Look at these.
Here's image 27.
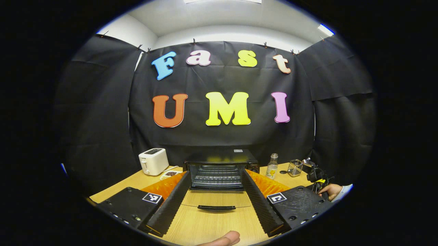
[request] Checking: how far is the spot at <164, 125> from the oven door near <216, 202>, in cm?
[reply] Around 69.5 cm, point to point.
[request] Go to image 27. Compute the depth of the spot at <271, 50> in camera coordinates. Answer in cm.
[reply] 79.1 cm, roughly.
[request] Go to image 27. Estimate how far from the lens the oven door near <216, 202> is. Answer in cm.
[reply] About 35.5 cm.
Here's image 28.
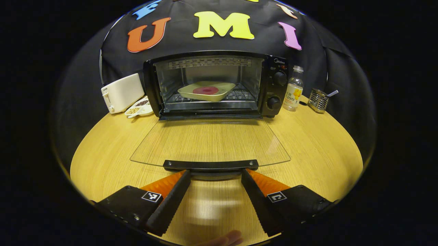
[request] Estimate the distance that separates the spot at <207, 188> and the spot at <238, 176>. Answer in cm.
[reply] They're about 5.2 cm apart.
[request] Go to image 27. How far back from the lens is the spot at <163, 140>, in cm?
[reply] 78.3 cm, roughly.
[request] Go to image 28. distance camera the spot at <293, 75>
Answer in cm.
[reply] Its depth is about 25.6 cm.
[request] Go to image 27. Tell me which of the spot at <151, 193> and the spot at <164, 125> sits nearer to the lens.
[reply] Closer: the spot at <151, 193>
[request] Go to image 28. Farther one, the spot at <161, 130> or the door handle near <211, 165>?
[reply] The spot at <161, 130>, it's more distant.
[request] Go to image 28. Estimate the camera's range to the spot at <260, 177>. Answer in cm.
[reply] That's 10.9 cm.
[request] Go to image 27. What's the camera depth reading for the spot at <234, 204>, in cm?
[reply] Approximately 32.5 cm.
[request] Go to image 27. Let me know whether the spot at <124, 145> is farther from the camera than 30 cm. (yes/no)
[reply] Yes
